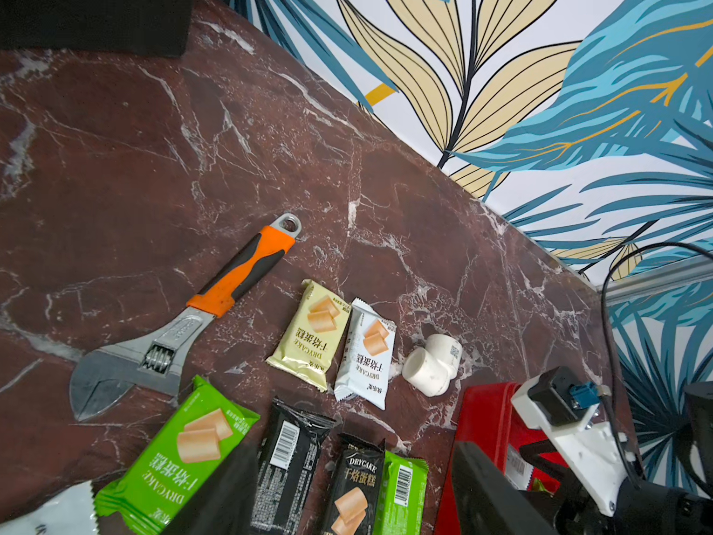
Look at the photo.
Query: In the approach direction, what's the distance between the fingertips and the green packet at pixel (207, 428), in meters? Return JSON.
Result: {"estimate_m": 0.078}
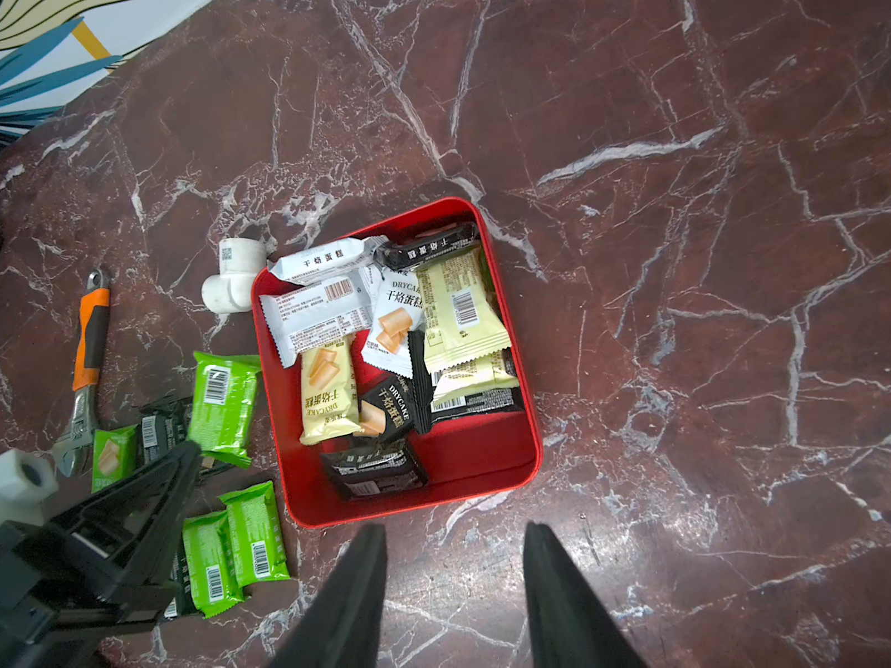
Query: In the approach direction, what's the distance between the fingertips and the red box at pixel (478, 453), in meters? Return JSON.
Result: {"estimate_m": 0.158}
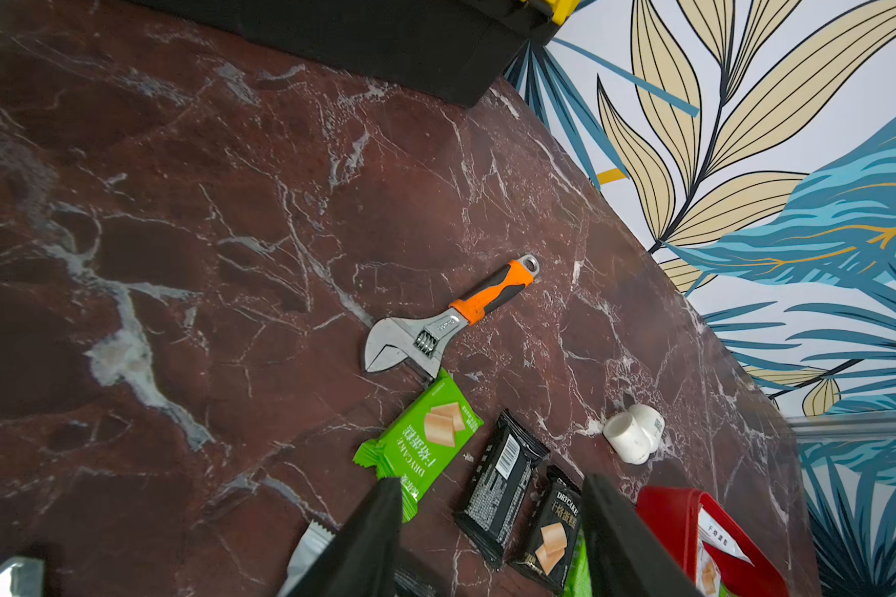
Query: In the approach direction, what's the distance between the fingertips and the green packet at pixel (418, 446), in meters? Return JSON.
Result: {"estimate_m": 0.097}
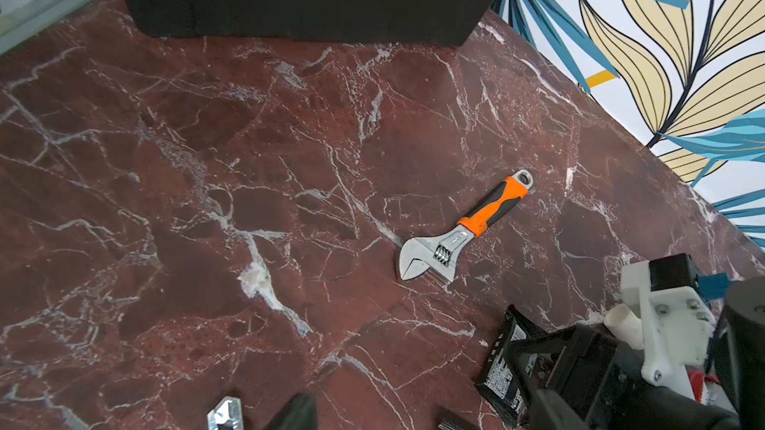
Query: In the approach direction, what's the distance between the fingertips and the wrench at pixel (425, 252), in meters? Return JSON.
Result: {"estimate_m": 0.197}
